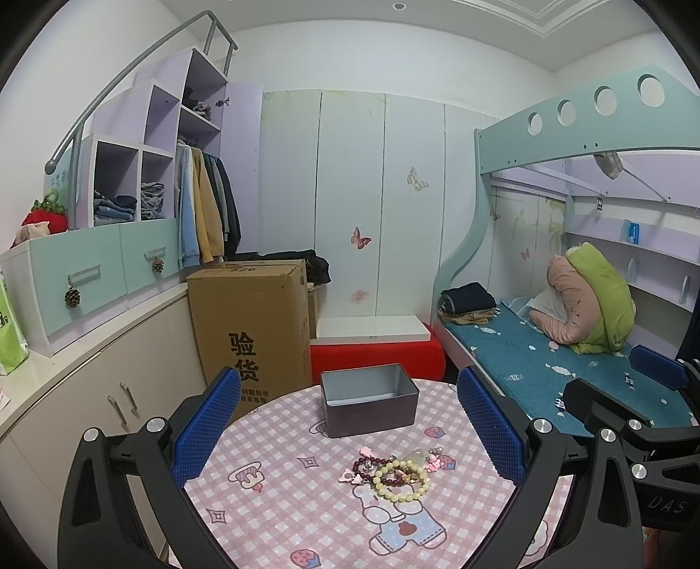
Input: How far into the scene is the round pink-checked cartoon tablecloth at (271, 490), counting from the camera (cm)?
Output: Approximately 26.9 cm.
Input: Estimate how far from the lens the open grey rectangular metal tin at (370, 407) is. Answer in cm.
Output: Approximately 37.0 cm.
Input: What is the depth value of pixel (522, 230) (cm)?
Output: Approximately 164.0 cm.
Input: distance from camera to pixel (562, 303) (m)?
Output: Approximately 1.227 m.
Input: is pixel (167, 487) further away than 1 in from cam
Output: Yes.
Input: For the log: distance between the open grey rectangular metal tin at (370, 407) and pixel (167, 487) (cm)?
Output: Approximately 35.7 cm.
